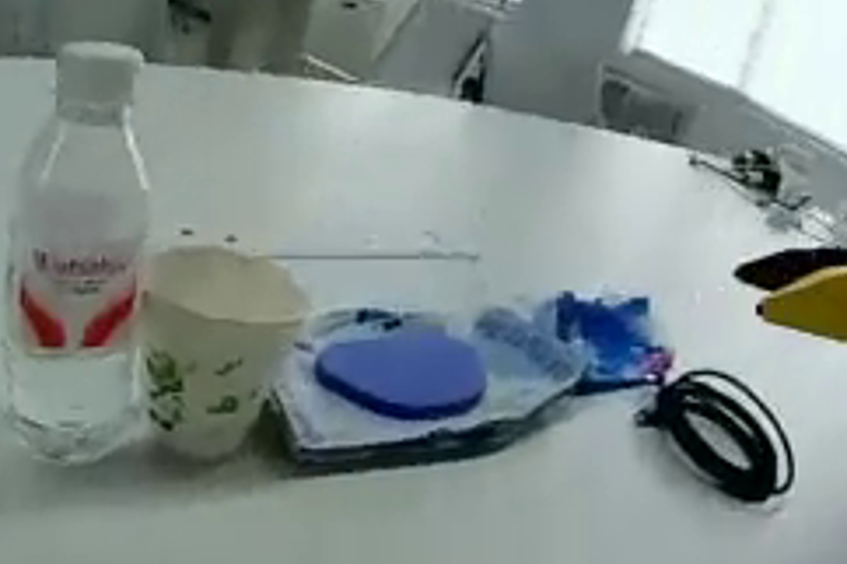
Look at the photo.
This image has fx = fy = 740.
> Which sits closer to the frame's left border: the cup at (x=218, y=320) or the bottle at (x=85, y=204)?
the bottle
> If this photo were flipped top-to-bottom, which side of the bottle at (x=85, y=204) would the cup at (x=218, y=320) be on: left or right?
right
